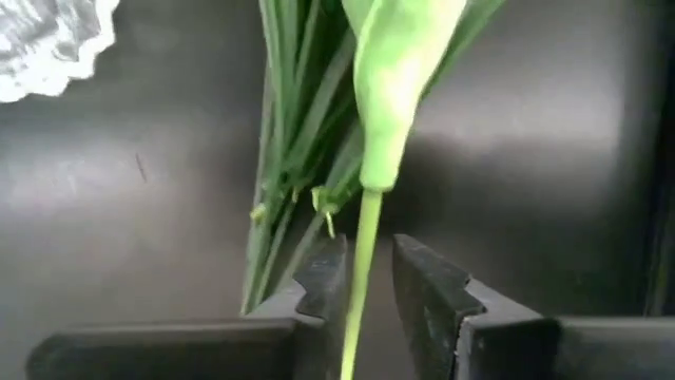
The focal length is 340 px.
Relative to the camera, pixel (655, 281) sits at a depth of 5 inches.
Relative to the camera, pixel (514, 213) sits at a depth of 4 inches.
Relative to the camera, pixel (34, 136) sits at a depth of 4 inches.
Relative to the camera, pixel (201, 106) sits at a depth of 4 inches.
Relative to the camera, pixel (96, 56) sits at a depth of 4 inches.
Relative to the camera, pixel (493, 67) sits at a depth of 4 inches.
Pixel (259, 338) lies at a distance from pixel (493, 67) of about 4 inches.
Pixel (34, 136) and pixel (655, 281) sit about 8 inches from each other.
